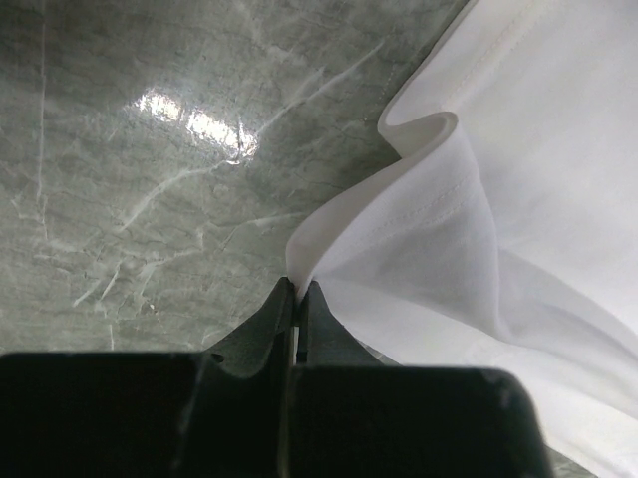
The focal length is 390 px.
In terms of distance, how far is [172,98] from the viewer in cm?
14.2

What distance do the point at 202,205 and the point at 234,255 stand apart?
0.028 meters

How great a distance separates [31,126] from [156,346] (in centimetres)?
12.0

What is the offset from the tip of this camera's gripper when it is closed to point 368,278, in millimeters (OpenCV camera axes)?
(28, -2, 22)

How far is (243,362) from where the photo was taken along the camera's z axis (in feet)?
0.238

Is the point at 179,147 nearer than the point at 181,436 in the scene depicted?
No

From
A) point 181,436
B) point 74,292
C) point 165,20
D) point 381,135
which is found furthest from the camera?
point 74,292

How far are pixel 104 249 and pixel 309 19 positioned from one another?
13.1 cm

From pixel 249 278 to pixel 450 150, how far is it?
10.5cm

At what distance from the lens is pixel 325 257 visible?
0.151 meters

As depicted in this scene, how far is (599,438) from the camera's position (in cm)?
25.1

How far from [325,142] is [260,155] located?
26mm

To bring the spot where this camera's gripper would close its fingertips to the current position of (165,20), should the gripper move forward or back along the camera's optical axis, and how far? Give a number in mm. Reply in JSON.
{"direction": "back", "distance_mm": 20}

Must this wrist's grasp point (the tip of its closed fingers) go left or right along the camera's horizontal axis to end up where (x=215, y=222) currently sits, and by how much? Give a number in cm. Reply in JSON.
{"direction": "left", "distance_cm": 3.8}

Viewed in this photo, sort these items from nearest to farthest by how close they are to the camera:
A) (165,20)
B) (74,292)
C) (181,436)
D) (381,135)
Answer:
(181,436) → (165,20) → (381,135) → (74,292)

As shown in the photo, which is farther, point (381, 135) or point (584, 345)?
point (584, 345)

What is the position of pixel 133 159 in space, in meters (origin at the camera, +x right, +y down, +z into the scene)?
(-0.073, -0.033, 0.154)

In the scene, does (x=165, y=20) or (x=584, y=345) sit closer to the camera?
(x=165, y=20)

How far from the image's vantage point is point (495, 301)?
0.604 ft

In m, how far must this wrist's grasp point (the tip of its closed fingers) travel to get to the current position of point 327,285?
0.024

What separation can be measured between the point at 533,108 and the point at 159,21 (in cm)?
13.6

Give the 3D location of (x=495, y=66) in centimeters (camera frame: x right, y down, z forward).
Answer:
(6.3, -6.2, 13.6)

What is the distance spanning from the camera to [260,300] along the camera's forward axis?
19.3 cm

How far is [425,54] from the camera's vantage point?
135 mm

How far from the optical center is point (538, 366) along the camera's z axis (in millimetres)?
212

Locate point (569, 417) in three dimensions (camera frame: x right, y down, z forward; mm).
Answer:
(156, 109, 239)

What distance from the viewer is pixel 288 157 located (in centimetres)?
15.4
